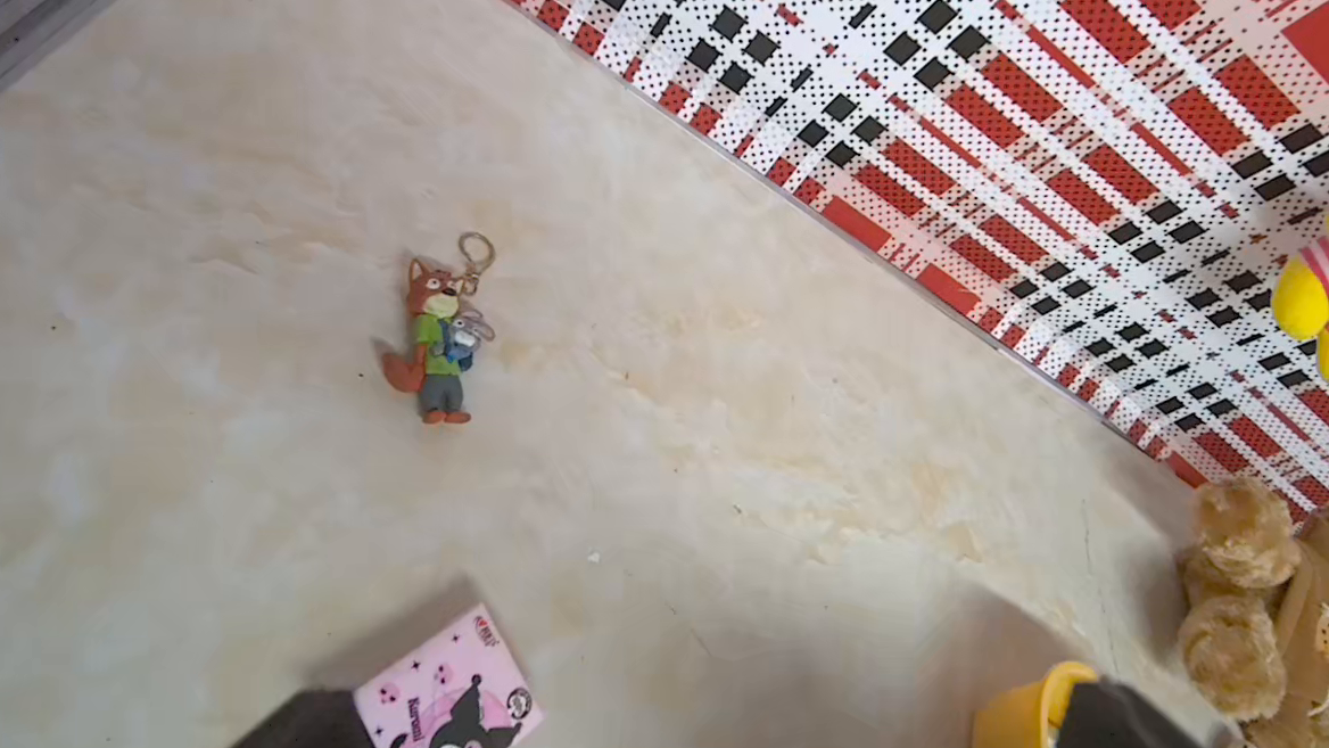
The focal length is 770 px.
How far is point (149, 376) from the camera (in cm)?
31.8
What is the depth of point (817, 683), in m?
0.437
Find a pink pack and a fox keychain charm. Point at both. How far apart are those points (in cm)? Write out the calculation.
Pink pack: pixel (442, 706), depth ~ 30.0 cm
Fox keychain charm: pixel (450, 331), depth ~ 38.4 cm
Offset in the image plane ~ 13.5 cm
Depth offset = 38.4 - 30.0 = 8.4 cm
Distance = sqrt(offset in the image plane**2 + depth offset**2) = sqrt(13.5**2 + 8.4**2) = 15.9 cm
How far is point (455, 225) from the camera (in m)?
0.436
